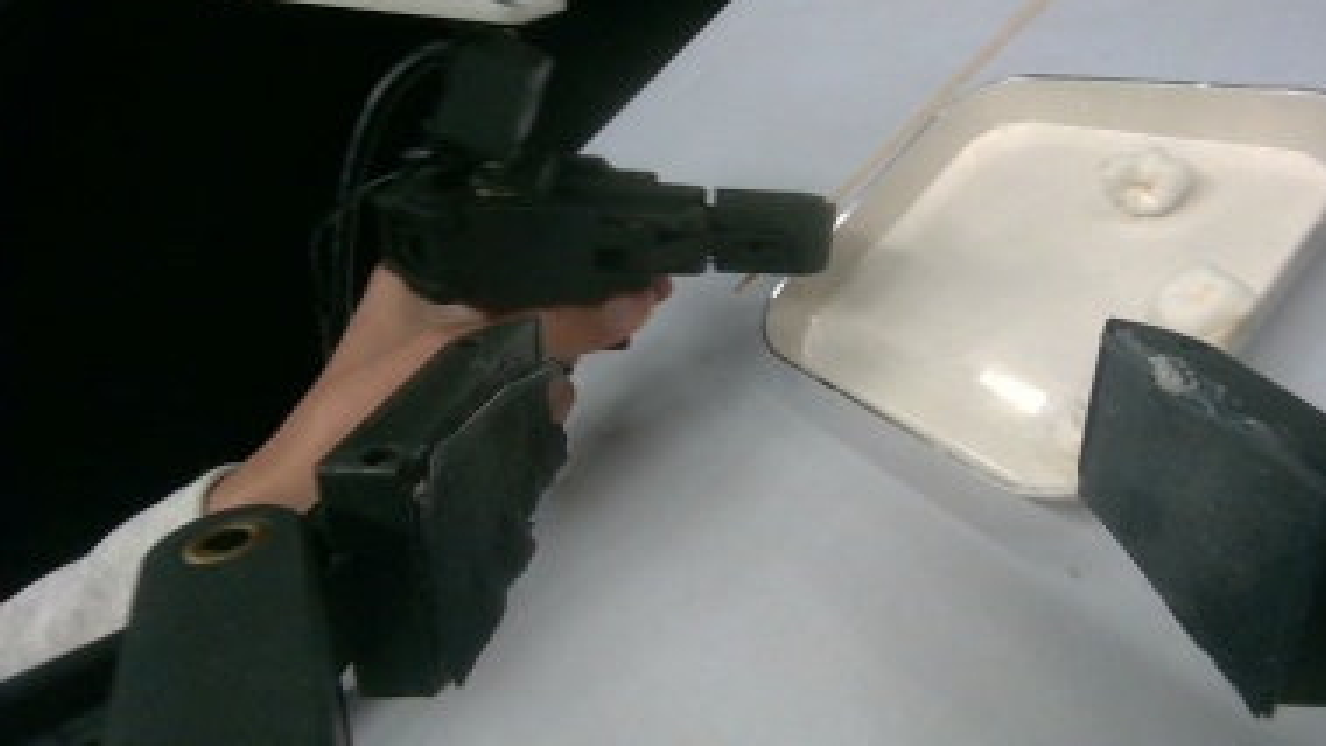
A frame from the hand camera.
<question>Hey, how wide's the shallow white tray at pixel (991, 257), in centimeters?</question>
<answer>Approximately 14.5 cm.</answer>
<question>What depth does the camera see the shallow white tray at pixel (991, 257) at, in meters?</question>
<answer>Around 0.267 m.</answer>
